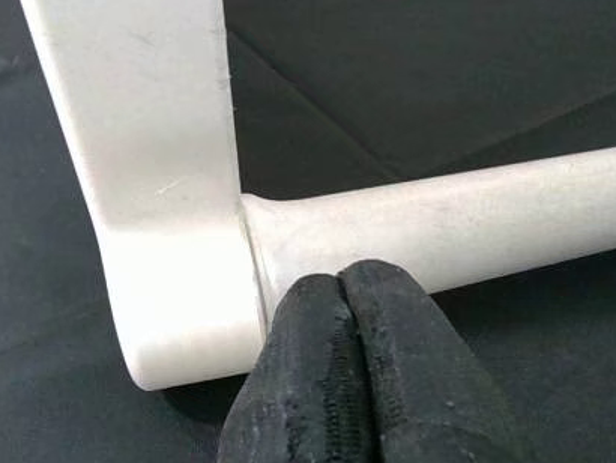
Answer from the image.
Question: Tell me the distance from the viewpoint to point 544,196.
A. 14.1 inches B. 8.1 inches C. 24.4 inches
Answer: B

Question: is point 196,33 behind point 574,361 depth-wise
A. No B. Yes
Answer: A

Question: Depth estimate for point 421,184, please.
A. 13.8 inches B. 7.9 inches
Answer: B

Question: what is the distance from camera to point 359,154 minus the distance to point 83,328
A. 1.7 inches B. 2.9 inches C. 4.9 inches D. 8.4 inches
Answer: B

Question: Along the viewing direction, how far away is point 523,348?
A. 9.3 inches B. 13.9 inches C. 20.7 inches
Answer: A

